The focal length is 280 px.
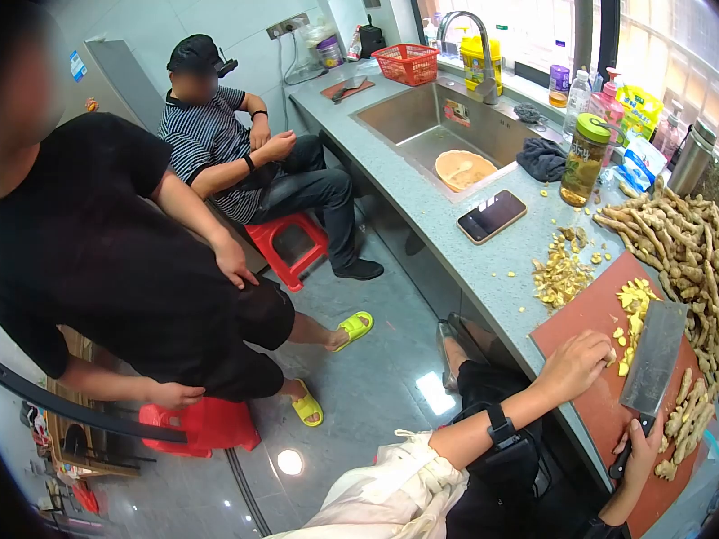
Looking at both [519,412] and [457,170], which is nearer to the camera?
[519,412]

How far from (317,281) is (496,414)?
1.282m

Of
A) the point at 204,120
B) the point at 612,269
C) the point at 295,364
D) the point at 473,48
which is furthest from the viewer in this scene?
the point at 295,364

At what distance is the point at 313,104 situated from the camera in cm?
104.3

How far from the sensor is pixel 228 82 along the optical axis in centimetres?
123.0

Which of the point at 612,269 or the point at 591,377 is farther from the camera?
the point at 612,269

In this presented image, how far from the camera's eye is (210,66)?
0.659 metres

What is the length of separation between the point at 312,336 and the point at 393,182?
2.559 ft

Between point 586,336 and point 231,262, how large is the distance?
0.723 m

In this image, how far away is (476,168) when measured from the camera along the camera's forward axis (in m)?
0.819

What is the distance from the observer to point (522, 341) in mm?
374

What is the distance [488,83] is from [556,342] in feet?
2.349

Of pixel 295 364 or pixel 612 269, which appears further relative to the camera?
pixel 295 364

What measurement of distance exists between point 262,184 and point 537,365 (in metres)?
1.077

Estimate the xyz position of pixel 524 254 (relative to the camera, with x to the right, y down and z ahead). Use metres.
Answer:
(0.303, -0.026, 0.441)

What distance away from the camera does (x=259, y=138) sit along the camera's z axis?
946mm

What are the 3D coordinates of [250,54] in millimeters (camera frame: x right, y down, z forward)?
(-668, -1259, 1160)

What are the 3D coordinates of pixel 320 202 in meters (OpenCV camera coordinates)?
(-0.170, -0.289, 1.170)

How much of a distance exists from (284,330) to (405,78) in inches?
40.96

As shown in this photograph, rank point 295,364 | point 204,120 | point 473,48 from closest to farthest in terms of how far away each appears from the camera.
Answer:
point 473,48, point 204,120, point 295,364

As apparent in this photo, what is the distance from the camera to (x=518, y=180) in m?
0.524

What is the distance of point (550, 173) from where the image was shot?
476mm

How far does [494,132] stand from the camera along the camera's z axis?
2.521ft
